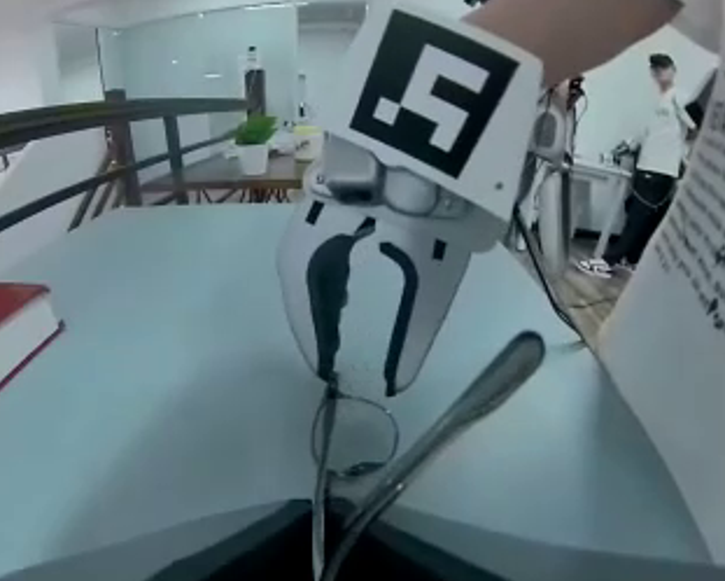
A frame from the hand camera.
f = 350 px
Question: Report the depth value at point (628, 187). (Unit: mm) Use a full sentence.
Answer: Along the camera's viewing axis, point (628, 187) is 2863 mm out.

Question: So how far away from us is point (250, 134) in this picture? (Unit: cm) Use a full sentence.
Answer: Along the camera's viewing axis, point (250, 134) is 108.8 cm out.

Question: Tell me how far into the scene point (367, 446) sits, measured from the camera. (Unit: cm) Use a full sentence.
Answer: The depth of point (367, 446) is 20.6 cm.

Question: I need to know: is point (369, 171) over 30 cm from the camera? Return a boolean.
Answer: false

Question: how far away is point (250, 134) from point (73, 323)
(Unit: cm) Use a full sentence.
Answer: The segment joining point (73, 323) and point (250, 134) has a length of 96.2 cm.

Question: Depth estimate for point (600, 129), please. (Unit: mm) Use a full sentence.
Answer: The distance from the camera to point (600, 129) is 3201 mm.

